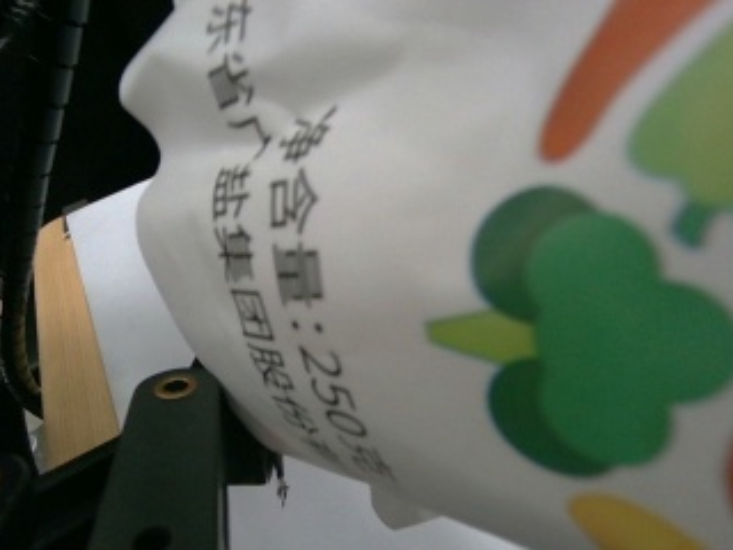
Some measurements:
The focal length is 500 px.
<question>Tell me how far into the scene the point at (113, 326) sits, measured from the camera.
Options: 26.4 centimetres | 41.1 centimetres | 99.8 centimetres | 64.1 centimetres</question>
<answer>26.4 centimetres</answer>
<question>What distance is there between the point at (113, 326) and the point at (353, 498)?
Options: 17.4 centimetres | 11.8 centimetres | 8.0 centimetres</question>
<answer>17.4 centimetres</answer>
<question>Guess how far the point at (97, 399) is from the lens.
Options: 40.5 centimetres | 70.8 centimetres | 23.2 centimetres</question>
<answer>23.2 centimetres</answer>
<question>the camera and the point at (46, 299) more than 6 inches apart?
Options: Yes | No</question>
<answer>Yes</answer>
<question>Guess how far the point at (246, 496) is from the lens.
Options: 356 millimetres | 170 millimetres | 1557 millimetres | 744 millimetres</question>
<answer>170 millimetres</answer>
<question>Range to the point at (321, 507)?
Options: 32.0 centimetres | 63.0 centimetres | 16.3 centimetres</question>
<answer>16.3 centimetres</answer>
